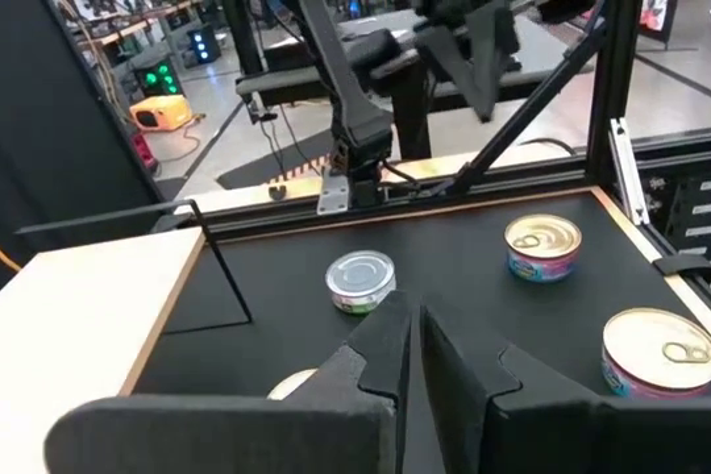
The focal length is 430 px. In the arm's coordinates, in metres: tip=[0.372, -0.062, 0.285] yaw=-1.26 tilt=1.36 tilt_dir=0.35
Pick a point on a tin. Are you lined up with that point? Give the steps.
Tin: at (662, 362)
Going straight down, the gripper lands: below the picture
Offset right in the picture ≈ 0.205 m
Offset up in the picture ≈ 0.175 m
Picture right, in the arm's axes = (cos(yaw), sin(yaw)) = (cos(-1.26), sin(-1.26)) = (0.306, -0.952)
Picture up, in the arm's axes = (-sin(yaw), cos(yaw)) = (0.952, 0.306)
Move = offset right · picture right + offset up · picture up = 0.205 · (0.306, -0.952) + 0.175 · (0.952, 0.306) = (0.229, -0.142) m
Target = tip + move = (0.372, -0.062) + (0.229, -0.142) = (0.601, -0.204) m
Distance to move = √(0.229² + (-0.142)²) = 0.269 m
Lined up (within 0.02 m)? 0.269 ≥ 0.02, so no
